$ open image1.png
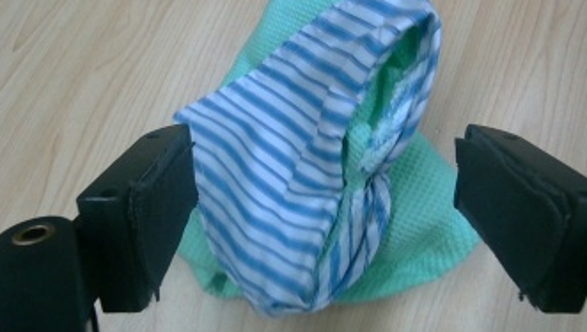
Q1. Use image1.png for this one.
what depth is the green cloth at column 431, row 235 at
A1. 153 millimeters

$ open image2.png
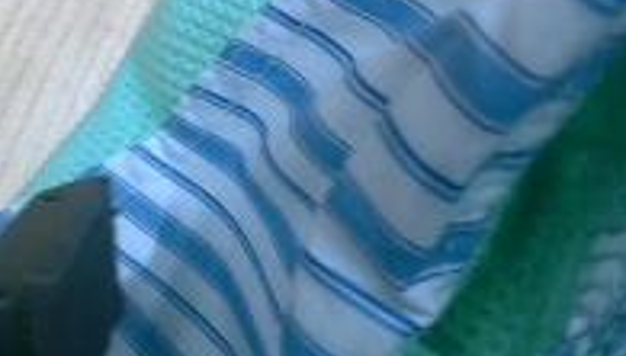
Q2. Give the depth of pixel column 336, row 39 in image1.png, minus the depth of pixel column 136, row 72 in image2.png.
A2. 38 millimeters

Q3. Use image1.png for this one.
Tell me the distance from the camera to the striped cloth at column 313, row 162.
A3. 158 millimeters

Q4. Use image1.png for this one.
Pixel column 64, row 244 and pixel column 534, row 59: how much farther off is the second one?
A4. 126 millimeters

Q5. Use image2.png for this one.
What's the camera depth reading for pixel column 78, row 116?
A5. 131 millimeters

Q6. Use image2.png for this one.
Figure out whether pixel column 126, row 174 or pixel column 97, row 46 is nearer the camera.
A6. pixel column 126, row 174

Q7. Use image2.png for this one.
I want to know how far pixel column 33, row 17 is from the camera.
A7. 137 millimeters

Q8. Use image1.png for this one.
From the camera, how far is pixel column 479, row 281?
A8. 169 millimeters

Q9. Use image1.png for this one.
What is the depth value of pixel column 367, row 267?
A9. 149 millimeters

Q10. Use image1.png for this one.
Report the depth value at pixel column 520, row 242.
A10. 80 millimeters

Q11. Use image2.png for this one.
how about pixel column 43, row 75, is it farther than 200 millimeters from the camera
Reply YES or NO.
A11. NO

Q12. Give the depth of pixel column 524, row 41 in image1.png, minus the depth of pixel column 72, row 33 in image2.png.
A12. 60 millimeters

